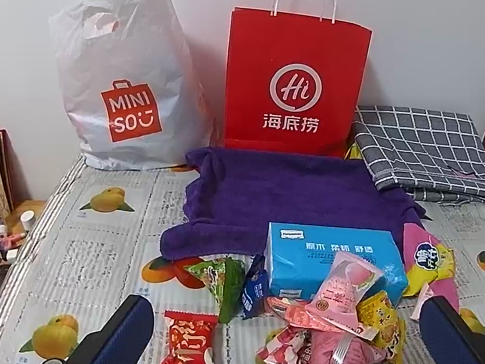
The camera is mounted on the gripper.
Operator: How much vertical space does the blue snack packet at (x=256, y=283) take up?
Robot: 1.8 in
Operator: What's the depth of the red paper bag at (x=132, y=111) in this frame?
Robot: 18.1 in
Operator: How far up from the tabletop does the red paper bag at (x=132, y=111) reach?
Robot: 6.2 in
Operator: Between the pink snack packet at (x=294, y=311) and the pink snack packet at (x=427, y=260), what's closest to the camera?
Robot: the pink snack packet at (x=294, y=311)
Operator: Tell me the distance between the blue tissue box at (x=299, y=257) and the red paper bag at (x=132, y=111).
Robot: 13.9 in
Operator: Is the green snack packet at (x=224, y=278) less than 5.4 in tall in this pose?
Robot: yep
